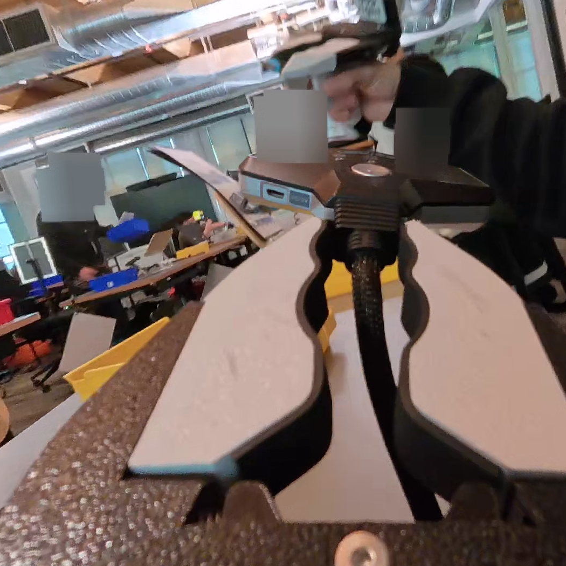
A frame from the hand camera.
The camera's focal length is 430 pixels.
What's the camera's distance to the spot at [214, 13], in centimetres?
364.0 cm
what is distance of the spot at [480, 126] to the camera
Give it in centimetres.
44.3 cm
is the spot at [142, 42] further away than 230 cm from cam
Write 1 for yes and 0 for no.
1
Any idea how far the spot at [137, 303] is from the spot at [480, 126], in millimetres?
3795 mm
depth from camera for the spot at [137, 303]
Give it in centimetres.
397.1 cm
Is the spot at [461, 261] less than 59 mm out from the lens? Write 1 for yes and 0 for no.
0
